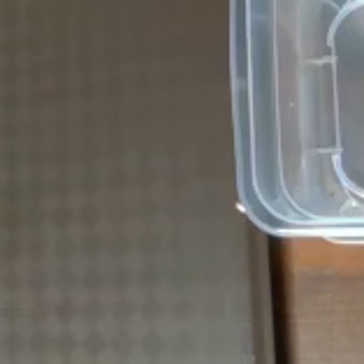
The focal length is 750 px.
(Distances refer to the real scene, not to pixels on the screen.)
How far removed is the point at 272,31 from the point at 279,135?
4.3 cm

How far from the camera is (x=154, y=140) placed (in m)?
0.41

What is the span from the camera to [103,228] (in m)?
0.42

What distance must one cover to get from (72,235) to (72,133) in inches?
2.28

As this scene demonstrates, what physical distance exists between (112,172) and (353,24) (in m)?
0.15

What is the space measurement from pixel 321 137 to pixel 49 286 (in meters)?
0.18

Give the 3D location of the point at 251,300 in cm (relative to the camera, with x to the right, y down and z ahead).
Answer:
(3.5, 5.9, 38.6)

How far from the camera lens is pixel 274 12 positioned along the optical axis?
0.31 meters

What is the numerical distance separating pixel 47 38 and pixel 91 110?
0.06 metres

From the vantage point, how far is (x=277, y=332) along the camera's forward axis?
38.2 centimetres

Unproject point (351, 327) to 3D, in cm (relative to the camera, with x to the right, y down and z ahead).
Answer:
(8.2, 7.0, 37.0)

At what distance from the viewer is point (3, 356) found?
442 mm

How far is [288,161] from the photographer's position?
1.046 ft

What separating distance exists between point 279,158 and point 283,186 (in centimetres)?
1.1

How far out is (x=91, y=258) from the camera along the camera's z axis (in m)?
0.42

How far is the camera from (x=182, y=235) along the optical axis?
403 millimetres

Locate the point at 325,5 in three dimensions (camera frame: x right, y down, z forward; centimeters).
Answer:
(7.2, -8.8, 36.9)

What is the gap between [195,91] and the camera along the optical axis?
405 millimetres
